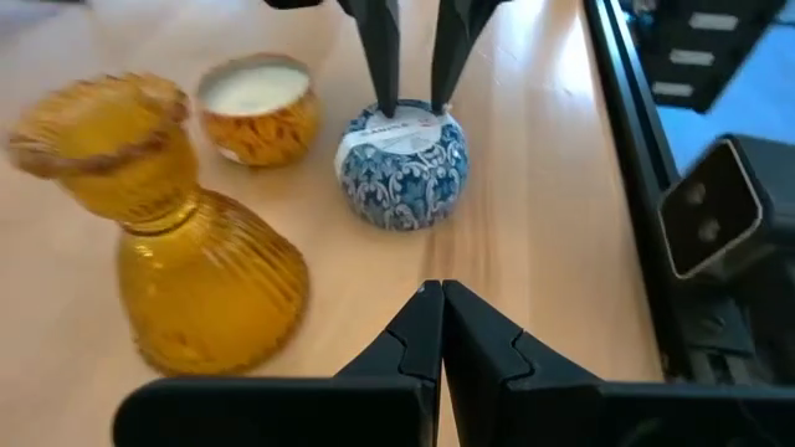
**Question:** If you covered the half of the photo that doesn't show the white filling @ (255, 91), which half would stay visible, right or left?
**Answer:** left

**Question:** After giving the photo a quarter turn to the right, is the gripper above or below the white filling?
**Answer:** below

